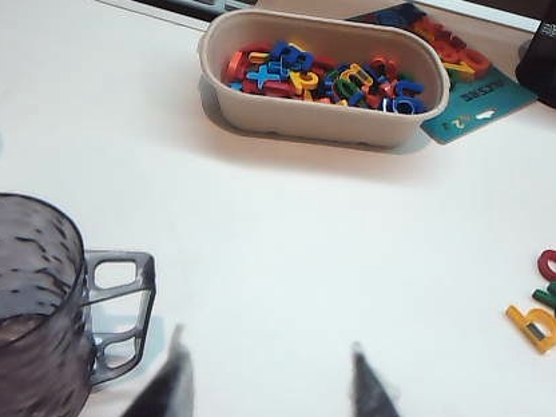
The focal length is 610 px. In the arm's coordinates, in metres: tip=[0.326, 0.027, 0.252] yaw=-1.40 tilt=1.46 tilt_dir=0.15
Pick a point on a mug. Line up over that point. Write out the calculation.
Mug: at (2, 320)
Going straight down, the gripper lands: below the picture
Offset right in the picture ≈ -0.124 m
Offset up in the picture ≈ 0.128 m
Picture right, in the arm's axes = (cos(yaw), sin(yaw)) = (cos(-1.40), sin(-1.40)) = (0.170, -0.985)
Picture up, in the arm's axes = (-sin(yaw), cos(yaw)) = (0.985, 0.170)
Move = offset right · picture right + offset up · picture up = -0.124 · (0.170, -0.985) + 0.128 · (0.985, 0.170) = (0.105, 0.144) m
Goal = tip + move = (0.326, 0.027) + (0.105, 0.144) = (0.431, 0.171) m
Length of the move = √(0.105² + 0.144²) = 0.178 m
Lined up to begin with (within 0.02 m)? 0.178 ≥ 0.02, so no
